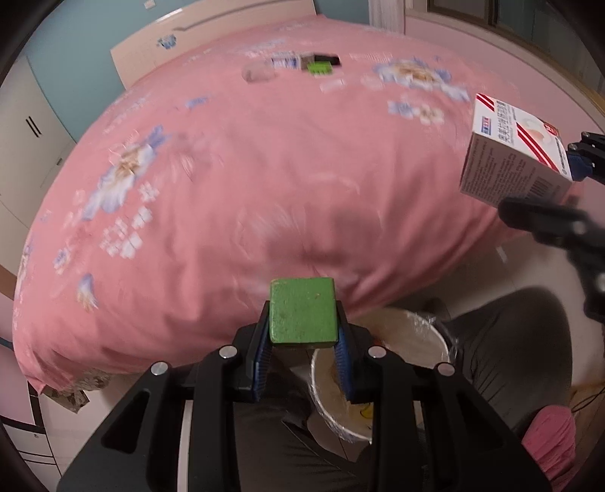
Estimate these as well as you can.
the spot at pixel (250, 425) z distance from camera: 235 millimetres
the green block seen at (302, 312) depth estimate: 99 millimetres
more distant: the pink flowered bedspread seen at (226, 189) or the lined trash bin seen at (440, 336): the lined trash bin
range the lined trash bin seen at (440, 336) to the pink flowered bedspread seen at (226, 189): 408 millimetres
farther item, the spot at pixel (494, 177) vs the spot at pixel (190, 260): the spot at pixel (190, 260)
